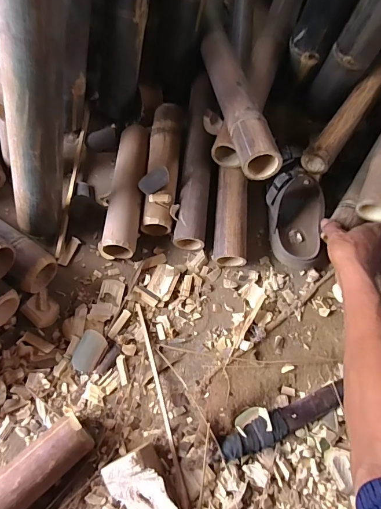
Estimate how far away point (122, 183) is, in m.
0.601
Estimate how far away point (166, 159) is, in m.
0.619
